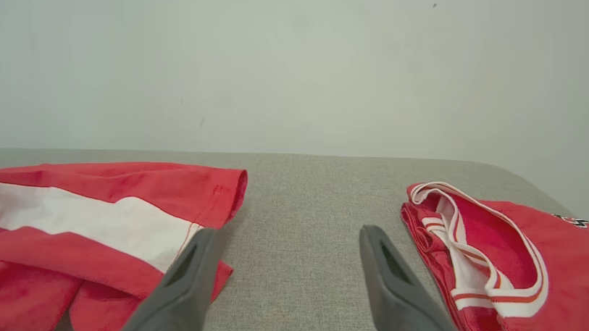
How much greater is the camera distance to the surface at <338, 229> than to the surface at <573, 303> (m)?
~0.106 meters
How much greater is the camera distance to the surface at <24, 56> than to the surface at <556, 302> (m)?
~0.418 meters
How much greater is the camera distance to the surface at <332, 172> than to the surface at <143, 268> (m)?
~0.242 meters
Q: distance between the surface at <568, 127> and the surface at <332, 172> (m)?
~0.532 meters
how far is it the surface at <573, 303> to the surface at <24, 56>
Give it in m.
~0.800 meters
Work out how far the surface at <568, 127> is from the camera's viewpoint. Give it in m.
~0.672 meters
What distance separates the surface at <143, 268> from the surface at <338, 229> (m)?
~0.170 meters
